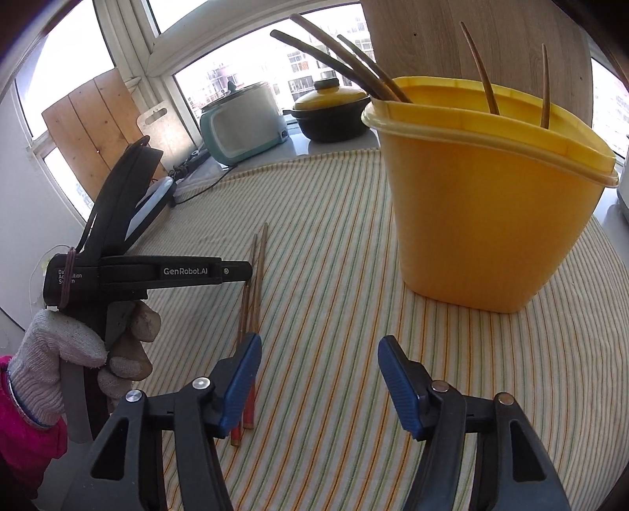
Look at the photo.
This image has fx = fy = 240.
Operator: How far into the scene is the bin near (480, 220), counting from the camera (centimetres)? No need to be exact.
Robot: 9cm
Operator: Please tell me the depth of the spot at pixel (453, 404) as seen from the camera. Measure in centimetres. No need to be exact.
Robot: 6cm
Operator: How far away from the viewer does the spot at pixel (457, 394) sit (centimetres)? No need to be exact.
Robot: 7cm
Operator: Checking: how far is the spot at pixel (309, 470) from my camera right now (centimetres)? No need to be exact.
Robot: 12cm
Operator: What distance separates the spot at pixel (300, 109) from the camera (centimetres)? No need to be exact.
Robot: 37cm
Operator: Say the depth of the spot at pixel (298, 175). Measure in centimetres. No need to be exact.
Robot: 33cm
